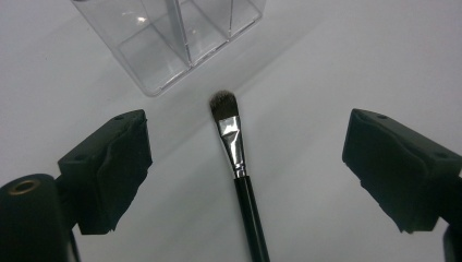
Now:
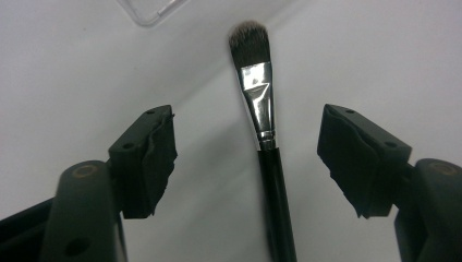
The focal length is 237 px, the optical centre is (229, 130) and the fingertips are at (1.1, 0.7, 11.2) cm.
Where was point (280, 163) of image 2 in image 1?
[252, 188]
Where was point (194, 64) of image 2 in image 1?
[185, 120]
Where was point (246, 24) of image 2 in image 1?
[221, 92]
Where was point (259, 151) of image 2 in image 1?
[235, 179]
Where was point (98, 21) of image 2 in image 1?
[118, 94]
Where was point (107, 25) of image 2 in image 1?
[124, 96]
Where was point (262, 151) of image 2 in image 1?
[236, 179]
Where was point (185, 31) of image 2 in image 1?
[179, 98]
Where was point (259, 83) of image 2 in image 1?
[232, 130]
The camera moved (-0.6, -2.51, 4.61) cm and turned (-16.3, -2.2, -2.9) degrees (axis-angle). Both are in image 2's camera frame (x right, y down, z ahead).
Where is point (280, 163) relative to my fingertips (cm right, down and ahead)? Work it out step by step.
Match in image 1: (252, 188)
Lens distortion: small
With the camera's turn undone = (252, 188) rotated by (16.3, 2.2, 2.9) degrees = (259, 121)
Shift in y = 121 - 163 = -42 px
Pixels from centre = 121 - 130 = -9 px
Depth = (focal length * move down - pixels from centre * move ahead) / shift = (237 * (-2.51) - (-9) * 4.61) / (-42) = (-594.87 - (-41.49)) / (-42) = -553.38 / (-42) = 13.2 cm
Right of the camera = (x - centre x) * depth / focal length = (280 - 229) * 13.2 / 237 = 2.8 cm
Down from the camera = (y - centre y) * depth / focal length = (163 - 130) * 13.2 / 237 = 1.8 cm
Offset = (right, down, depth) - fingertips = (2.8, 1.8, 13.2) - (1.1, 0.7, 11.2) = (1.7, 1.1, 2.0) cm
Would the fingertips close on that exact spot? no
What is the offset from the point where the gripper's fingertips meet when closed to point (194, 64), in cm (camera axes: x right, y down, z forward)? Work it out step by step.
Match in image 1: (185, 120)
Lens distortion: small
With the camera's turn undone = (185, 120) rotated by (16.3, 2.2, 2.9) degrees = (195, 48)
Shift in y = 48 - 64 = -16 px
Pixels from centre = 48 - 130 = -82 px
Depth = (focal length * move down - pixels from centre * move ahead) / shift = (237 * (-2.51) - (-82) * 4.61) / (-16) = (-594.87 - (-378.02)) / (-16) = -216.85 / (-16) = 13.6 cm
Right of the camera = (x - centre x) * depth / focal length = (194 - 229) * 13.6 / 237 = -2.0 cm
Down from the camera = (y - centre y) * depth / focal length = (64 - 130) * 13.6 / 237 = -3.8 cm
Offset = (right, down, depth) - fingertips = (-2.0, -3.8, 13.6) - (1.1, 0.7, 11.2) = (-3.1, -4.5, 2.4) cm
Would the fingertips close on that exact spot? no
